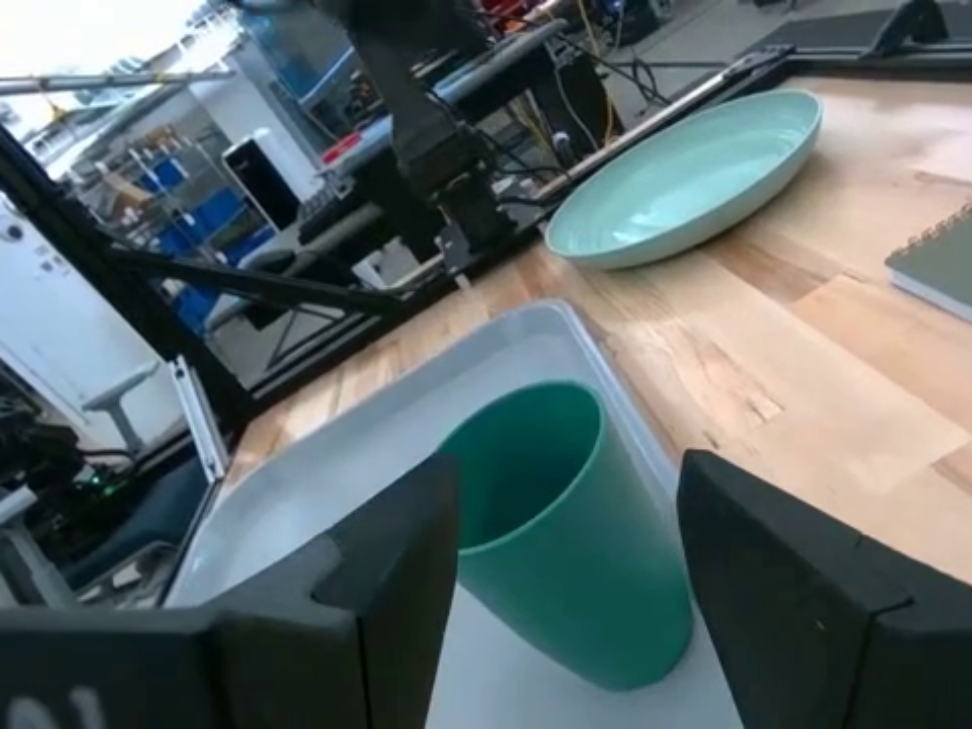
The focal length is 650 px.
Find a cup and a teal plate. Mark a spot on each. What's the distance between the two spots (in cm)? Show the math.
Cup: at (572, 568), depth ≈ 20.9 cm
Teal plate: at (689, 183), depth ≈ 61.9 cm
Gap in the image plane ≈ 28.5 cm
Depth gap = 61.9 − 20.9 = 41.0 cm
Total distance = √(gap in the image plane² + depth gap²) = √(28.5² + 41.0²) = 49.9 cm
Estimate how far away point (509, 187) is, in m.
0.83
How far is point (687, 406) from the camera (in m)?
0.37
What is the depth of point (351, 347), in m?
0.79
